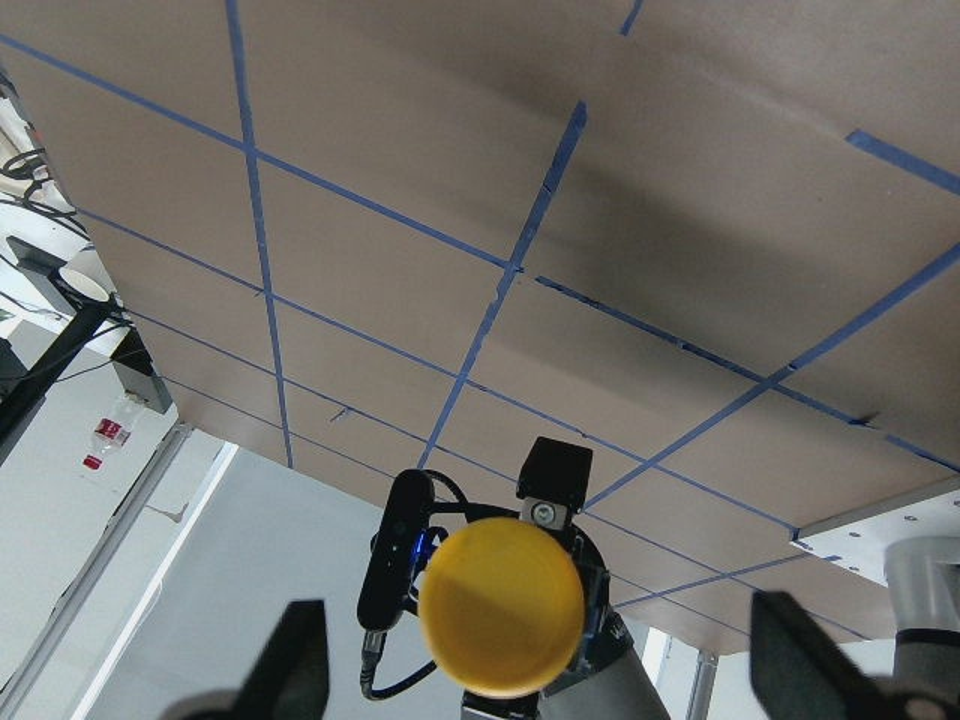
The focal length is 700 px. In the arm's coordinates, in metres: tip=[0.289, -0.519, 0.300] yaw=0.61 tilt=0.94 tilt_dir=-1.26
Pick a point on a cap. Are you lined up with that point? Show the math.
Cap: at (498, 603)
Spot straight below the gripper: above the image
Offset right in the image ≈ -0.009 m
Offset up in the image ≈ -0.018 m
Image right, in the arm's axes = (cos(yaw), sin(yaw)) = (cos(0.61), sin(0.61)) = (0.820, 0.573)
Image up, in the arm's axes = (-sin(yaw), cos(yaw)) = (-0.573, 0.820)
Move = offset right × image right + offset up × image up = -0.009 × (0.820, 0.573) + (-0.018) × (-0.573, 0.820) = (0.003, -0.020) m
Target = tip + move = (0.289, -0.519) + (0.003, -0.020) = (0.292, -0.539) m
Length of the move = √(0.003² + (-0.020)²) = 0.02022 m
Lined up (within 0.02 m)? 0.02022 ≥ 0.02, so no
